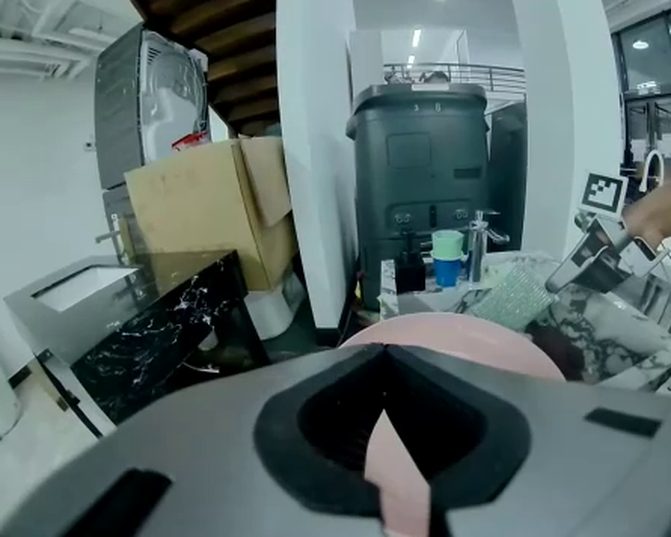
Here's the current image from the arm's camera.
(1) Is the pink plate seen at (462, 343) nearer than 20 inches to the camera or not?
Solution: yep
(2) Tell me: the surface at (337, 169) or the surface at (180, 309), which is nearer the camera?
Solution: The surface at (337, 169) and the surface at (180, 309) differ in depth, and the closer of them is the surface at (180, 309).
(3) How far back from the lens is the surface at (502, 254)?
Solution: Along the camera's viewing axis, the surface at (502, 254) is 19.5 inches out.
